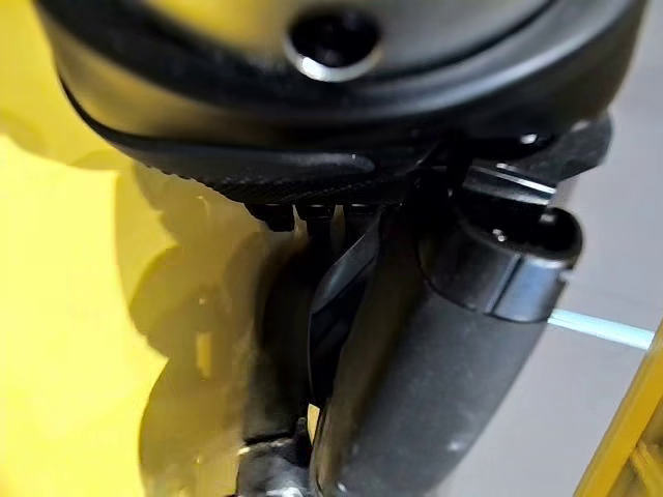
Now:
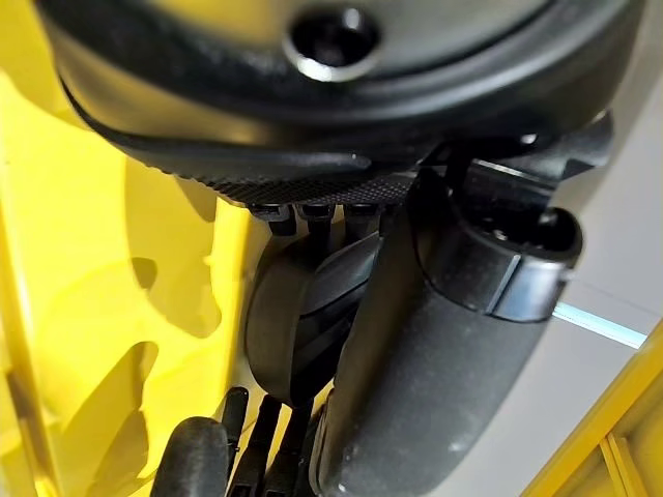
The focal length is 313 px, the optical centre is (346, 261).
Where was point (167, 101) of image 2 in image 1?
on the gripper
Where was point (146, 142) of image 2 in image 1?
on the gripper
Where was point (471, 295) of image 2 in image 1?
on the gripper
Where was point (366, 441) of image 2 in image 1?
on the gripper
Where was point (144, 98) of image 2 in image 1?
on the gripper
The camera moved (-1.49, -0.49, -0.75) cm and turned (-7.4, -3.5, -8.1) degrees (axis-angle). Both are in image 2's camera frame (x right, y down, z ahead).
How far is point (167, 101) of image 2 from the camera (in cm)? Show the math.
Same point in image 1: it moves with the camera, so can't triangulate
Depth by eye ~ 5.1 cm
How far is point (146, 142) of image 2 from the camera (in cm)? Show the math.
Same point in image 1: it moves with the camera, so can't triangulate
Depth by eye ~ 6.1 cm
